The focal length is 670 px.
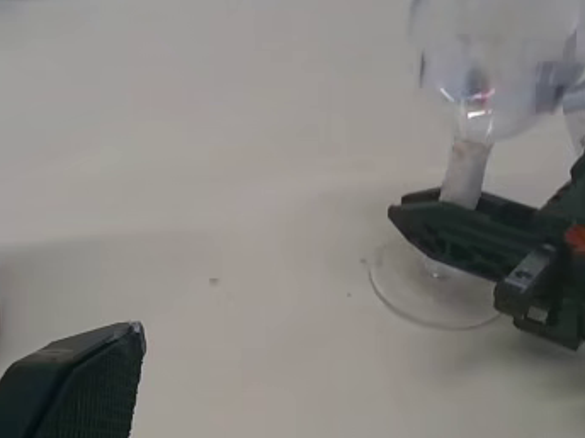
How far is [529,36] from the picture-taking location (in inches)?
9.14

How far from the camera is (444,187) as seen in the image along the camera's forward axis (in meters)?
0.29

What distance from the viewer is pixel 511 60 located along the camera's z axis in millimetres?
237

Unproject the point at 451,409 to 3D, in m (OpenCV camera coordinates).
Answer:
(0.065, 0.078, 0.266)

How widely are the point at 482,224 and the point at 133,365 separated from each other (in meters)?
0.21

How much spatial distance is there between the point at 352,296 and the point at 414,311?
3.0 centimetres

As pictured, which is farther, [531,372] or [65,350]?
[531,372]

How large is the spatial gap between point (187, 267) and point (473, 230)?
0.434 ft

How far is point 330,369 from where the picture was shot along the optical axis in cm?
27.7

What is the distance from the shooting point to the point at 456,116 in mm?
257

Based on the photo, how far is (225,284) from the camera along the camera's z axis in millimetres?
313

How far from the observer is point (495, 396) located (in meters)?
0.28

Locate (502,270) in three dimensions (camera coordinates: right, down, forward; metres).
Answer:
(0.087, 0.022, 0.275)

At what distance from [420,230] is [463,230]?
0.02 meters

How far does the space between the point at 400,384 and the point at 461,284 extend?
7.8cm

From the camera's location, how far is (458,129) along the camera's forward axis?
0.856ft

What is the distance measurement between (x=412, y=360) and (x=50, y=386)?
23.1 centimetres

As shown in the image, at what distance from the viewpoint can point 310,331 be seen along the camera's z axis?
294mm

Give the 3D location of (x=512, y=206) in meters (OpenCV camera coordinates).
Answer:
(0.095, -0.005, 0.287)
